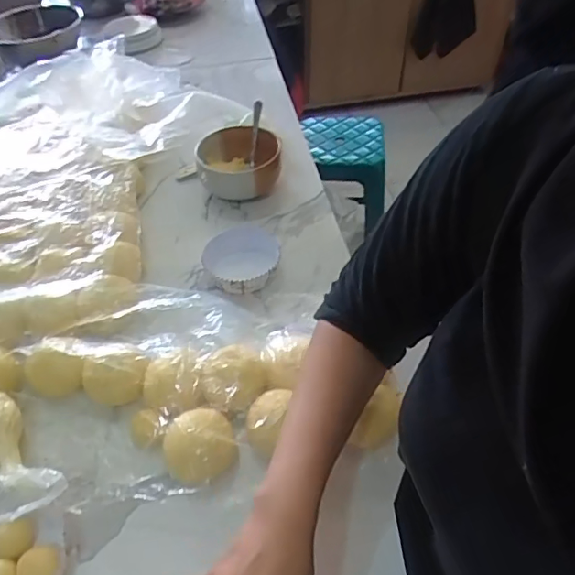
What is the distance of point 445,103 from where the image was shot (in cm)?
221.1

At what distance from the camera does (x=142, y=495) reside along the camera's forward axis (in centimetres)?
45.2

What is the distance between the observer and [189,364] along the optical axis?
529mm

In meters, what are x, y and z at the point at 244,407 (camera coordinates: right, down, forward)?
(-0.044, 0.122, 0.507)

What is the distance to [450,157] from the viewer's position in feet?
0.939

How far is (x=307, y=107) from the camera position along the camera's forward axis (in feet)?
7.912

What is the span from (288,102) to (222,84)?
1.037ft

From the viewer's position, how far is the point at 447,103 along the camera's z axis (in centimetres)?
221.6

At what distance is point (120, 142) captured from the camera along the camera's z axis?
81.1cm

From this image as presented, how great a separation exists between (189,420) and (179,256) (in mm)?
288

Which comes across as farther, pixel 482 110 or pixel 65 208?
pixel 65 208

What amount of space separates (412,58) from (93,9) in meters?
1.401

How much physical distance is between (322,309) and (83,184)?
0.471 meters

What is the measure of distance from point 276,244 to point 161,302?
197 millimetres

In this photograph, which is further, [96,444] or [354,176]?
[354,176]

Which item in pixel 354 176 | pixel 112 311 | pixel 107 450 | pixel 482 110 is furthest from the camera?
pixel 354 176

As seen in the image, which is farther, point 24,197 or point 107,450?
point 24,197

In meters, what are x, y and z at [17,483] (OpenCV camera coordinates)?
(-0.245, 0.178, 0.436)

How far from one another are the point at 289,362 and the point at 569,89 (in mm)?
352

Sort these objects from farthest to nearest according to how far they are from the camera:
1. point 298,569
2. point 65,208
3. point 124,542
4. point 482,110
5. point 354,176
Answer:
point 354,176 > point 65,208 > point 124,542 > point 298,569 > point 482,110

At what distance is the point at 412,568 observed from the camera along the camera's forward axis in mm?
400

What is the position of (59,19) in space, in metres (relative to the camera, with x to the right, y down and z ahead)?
(-0.533, -0.622, 1.184)

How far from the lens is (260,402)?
1.651 ft
